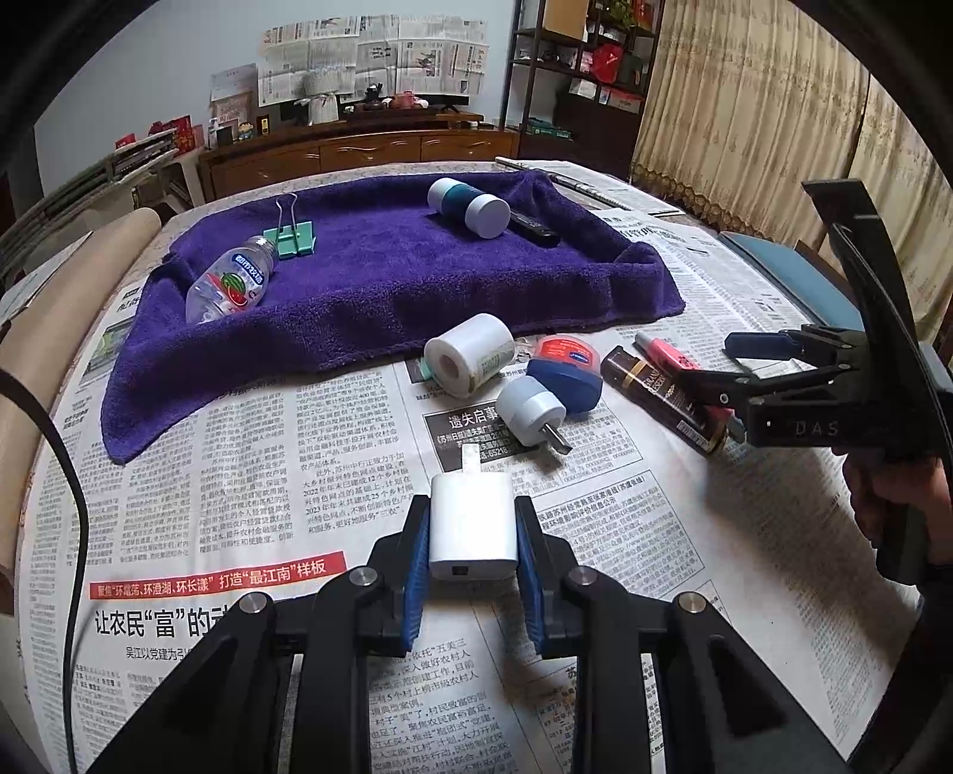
- object width the white charger seen at (471, 503) (centimeters): 2.4
- d(the white charger seen at (471, 503), the small bottle seen at (233, 283)) (centimeters): 18.5
- camera-to-small bottle seen at (233, 283) distance (centimeters): 17.1
